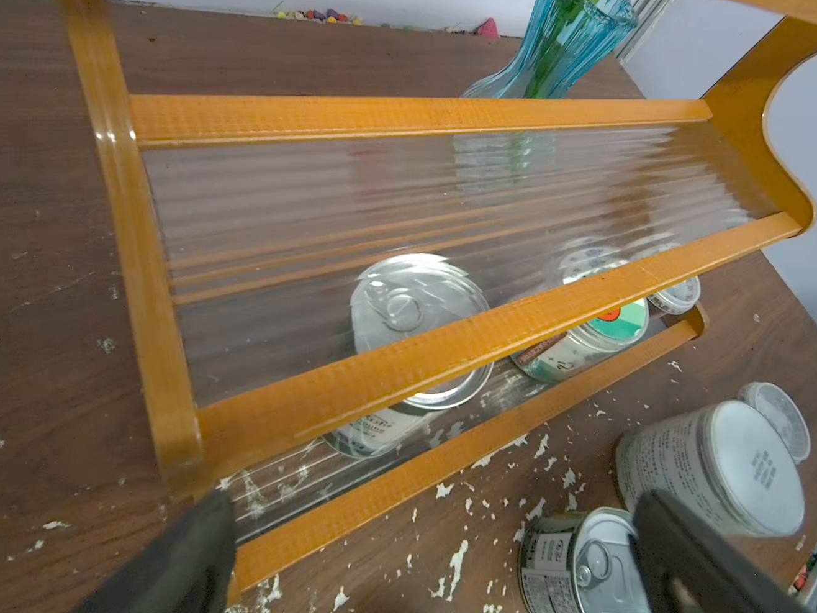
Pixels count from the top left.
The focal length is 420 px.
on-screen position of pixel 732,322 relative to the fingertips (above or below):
Above.
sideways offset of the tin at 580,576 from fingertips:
Right 9 centimetres.
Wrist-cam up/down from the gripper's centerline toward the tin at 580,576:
Down.
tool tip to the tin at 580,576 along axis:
9 centimetres.
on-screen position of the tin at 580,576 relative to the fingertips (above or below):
Below.
